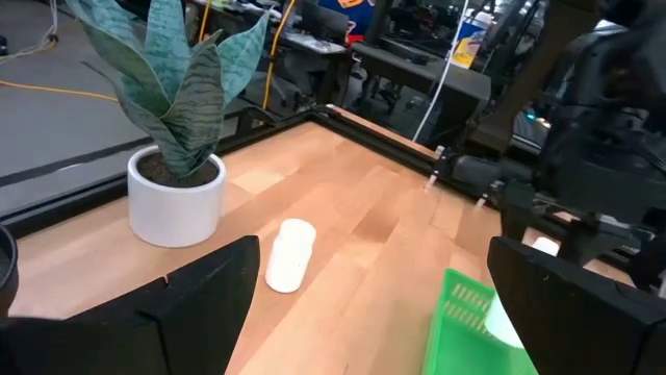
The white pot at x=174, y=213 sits 27.7 cm from the gripper's fingertips.
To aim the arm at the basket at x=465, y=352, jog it 12.6 cm right and 22.6 cm down.
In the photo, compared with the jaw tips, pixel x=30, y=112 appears higher.
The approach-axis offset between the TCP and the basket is 17.8 cm.
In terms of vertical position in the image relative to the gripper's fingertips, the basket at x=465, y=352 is further down.
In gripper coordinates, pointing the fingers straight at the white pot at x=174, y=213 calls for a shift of 17.0 cm left and 7.8 cm down.
